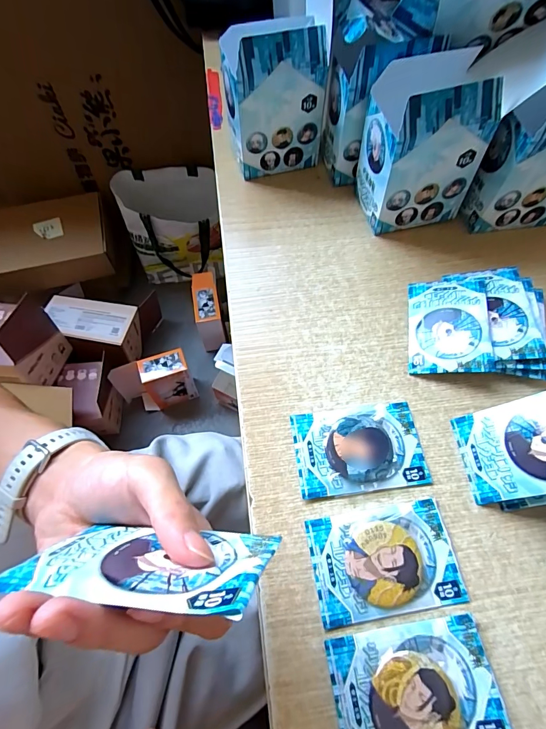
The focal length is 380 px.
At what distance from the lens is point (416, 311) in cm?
37.1

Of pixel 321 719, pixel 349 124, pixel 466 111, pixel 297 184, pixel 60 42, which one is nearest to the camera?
pixel 321 719

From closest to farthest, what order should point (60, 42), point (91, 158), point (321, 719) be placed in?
point (321, 719) → point (60, 42) → point (91, 158)

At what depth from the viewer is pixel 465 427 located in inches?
12.30

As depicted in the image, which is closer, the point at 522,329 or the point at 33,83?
the point at 522,329

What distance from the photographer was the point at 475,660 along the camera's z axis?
0.25 m

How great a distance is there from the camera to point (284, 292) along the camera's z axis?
0.39 metres

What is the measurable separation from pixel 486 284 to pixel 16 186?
1.55 metres

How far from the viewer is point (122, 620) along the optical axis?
13.4cm

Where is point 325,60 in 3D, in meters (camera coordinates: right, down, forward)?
(0.052, -0.303, 0.376)

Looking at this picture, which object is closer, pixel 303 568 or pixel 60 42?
pixel 303 568

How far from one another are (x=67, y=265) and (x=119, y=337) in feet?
0.89

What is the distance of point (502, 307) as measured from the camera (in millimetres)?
350

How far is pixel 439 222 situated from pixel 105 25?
1007mm

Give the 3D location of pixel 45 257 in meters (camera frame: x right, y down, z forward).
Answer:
(-0.653, -0.307, 1.082)

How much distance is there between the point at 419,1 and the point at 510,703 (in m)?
0.52

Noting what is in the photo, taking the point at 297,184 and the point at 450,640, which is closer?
the point at 450,640

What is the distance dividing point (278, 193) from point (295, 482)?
0.34 meters

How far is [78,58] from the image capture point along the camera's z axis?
1006mm

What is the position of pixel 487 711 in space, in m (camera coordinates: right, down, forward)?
(0.134, 0.217, 0.236)

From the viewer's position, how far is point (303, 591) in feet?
0.89

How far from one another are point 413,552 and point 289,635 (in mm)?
104

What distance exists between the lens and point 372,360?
0.35 meters
